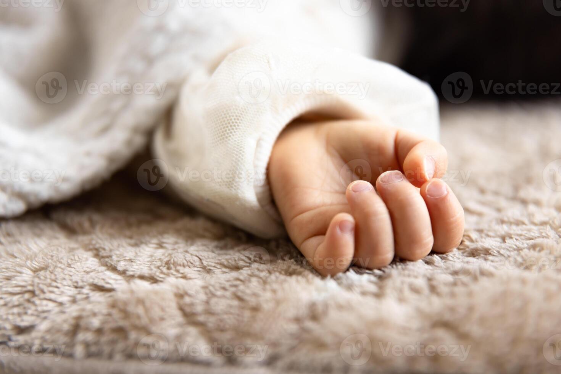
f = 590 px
width across the white knit sleeve:
8.5 cm
the white knit sleeve camera range:
19.1 cm
